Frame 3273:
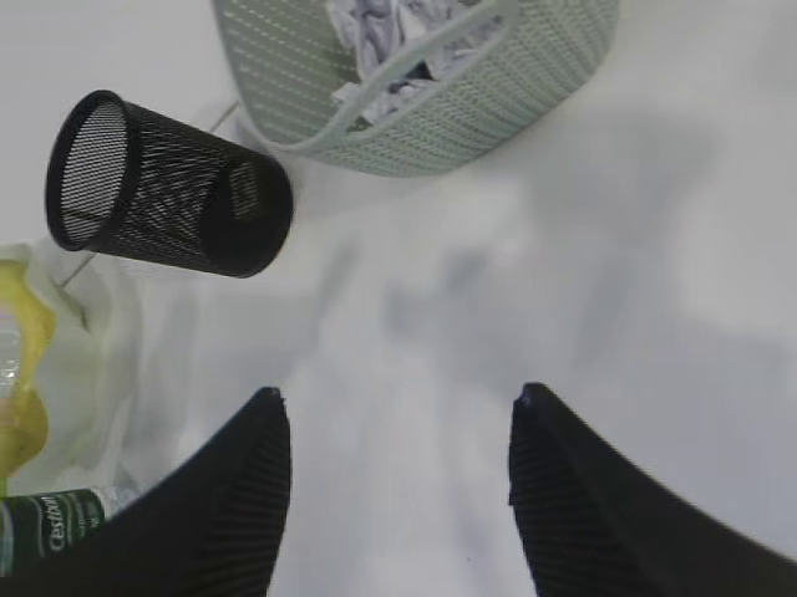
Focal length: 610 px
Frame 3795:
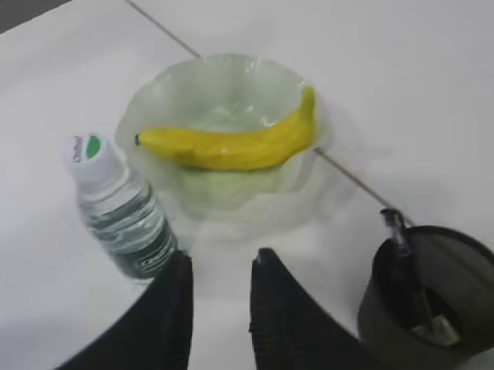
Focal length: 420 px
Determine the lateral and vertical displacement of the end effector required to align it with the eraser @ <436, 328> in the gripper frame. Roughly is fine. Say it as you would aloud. Right one hundred seventy millimetres, down one hundred seventy-one millimetres
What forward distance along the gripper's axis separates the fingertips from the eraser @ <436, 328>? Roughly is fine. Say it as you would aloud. One hundred forty-three millimetres
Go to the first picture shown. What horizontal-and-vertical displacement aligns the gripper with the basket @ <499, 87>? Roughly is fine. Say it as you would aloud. Right forty-one millimetres, up forty-three millimetres
